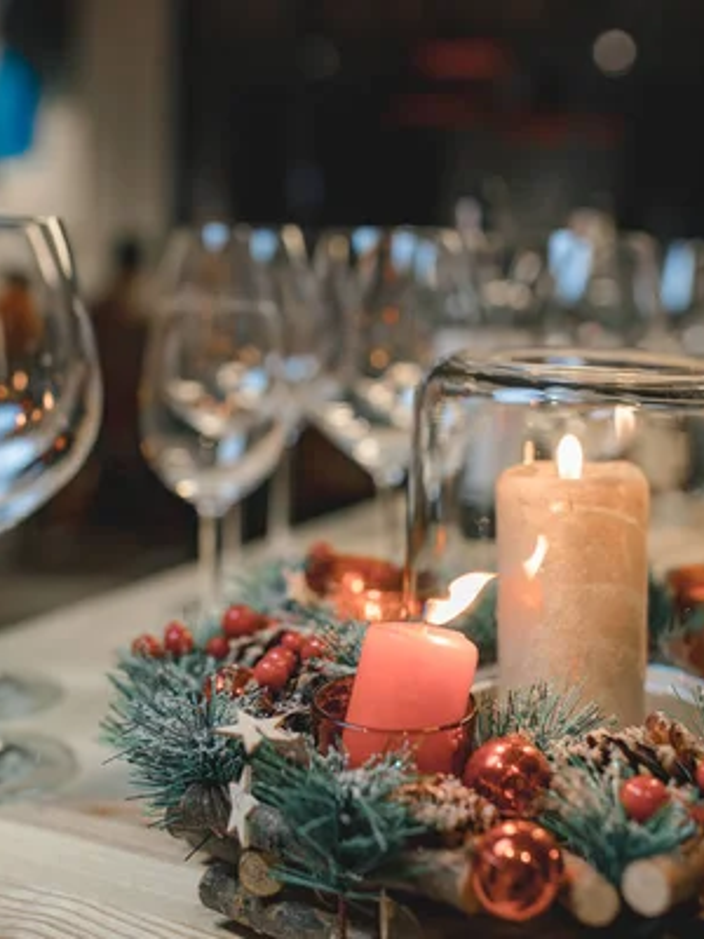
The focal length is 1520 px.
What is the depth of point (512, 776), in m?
0.488
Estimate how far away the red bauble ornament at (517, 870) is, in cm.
43.5
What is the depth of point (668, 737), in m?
0.521
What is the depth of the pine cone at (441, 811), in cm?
46.3
